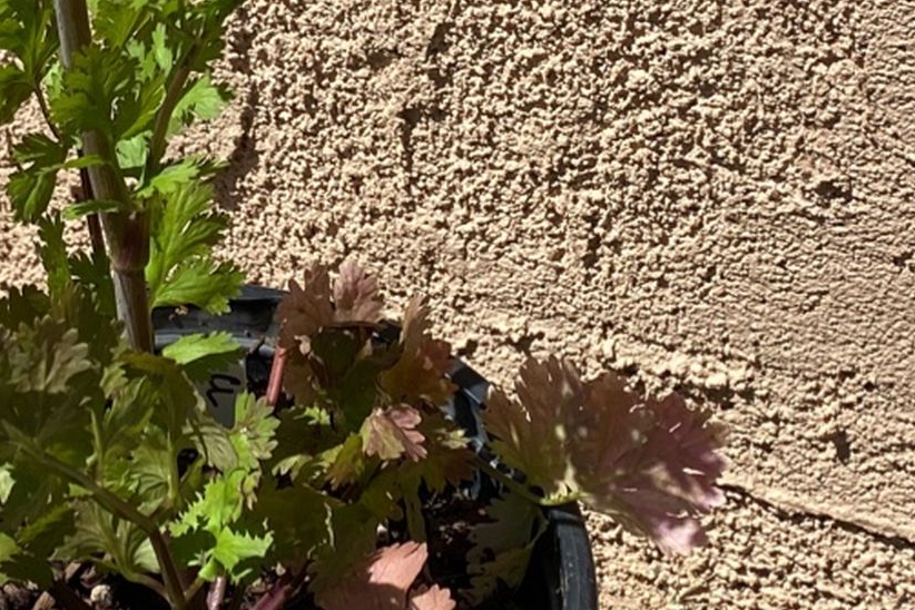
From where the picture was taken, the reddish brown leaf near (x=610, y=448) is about 32.1 inches away.
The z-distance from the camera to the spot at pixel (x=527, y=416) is 32.7 inches.
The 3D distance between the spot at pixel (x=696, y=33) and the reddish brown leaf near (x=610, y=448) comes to 6.7 inches.
